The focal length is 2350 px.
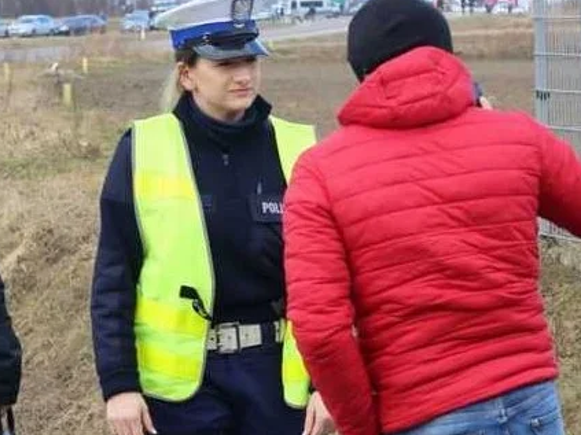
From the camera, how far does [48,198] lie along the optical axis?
21.5 m

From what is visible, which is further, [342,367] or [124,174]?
[124,174]

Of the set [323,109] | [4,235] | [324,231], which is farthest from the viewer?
[323,109]

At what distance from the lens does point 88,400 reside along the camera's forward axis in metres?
13.3

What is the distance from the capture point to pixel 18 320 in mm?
16300

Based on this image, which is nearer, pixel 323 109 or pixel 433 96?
pixel 433 96

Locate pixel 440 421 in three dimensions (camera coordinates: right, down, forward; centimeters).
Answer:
(30, 41, 466)

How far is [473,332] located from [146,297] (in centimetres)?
177

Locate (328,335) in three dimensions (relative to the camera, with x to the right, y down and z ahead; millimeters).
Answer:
(74, 228, 4531)

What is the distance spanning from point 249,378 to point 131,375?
318 mm

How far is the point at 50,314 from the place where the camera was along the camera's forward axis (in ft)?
52.2

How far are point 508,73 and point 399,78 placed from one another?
42156 millimetres

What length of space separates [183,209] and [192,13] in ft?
2.20

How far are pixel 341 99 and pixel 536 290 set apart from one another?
34482 mm

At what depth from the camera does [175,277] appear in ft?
20.2

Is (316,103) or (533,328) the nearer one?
(533,328)

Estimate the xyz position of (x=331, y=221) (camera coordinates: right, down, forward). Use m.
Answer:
(0.08, 0.01, 4.61)

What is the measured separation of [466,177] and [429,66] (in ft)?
0.78

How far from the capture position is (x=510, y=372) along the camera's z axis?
15.4 feet

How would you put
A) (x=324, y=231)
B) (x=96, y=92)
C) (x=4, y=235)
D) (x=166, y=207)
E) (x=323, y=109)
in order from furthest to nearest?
(x=96, y=92) > (x=323, y=109) > (x=4, y=235) > (x=166, y=207) > (x=324, y=231)

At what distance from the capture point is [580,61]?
12741 mm

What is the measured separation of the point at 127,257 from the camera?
621 centimetres

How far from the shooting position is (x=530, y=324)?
15.7 ft
